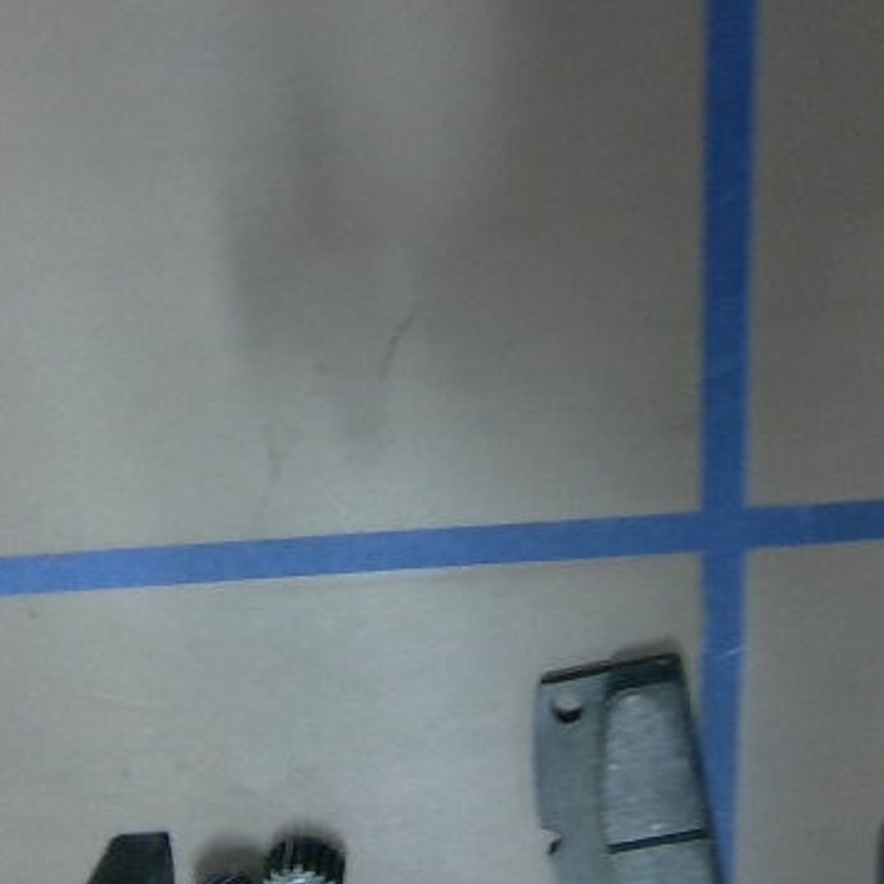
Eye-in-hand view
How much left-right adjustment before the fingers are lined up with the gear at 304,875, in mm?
About 45 millimetres left.

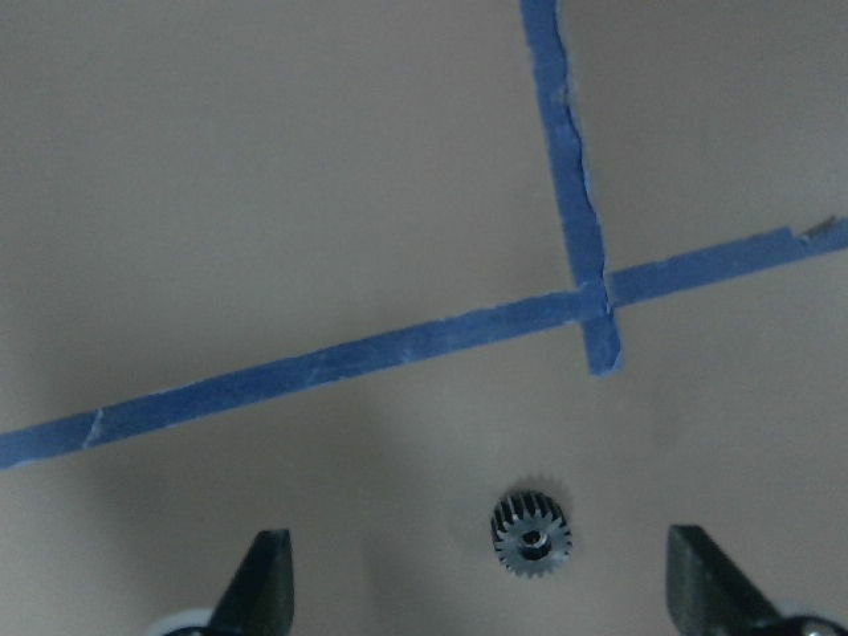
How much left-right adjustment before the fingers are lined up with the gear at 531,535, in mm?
About 18 millimetres right.

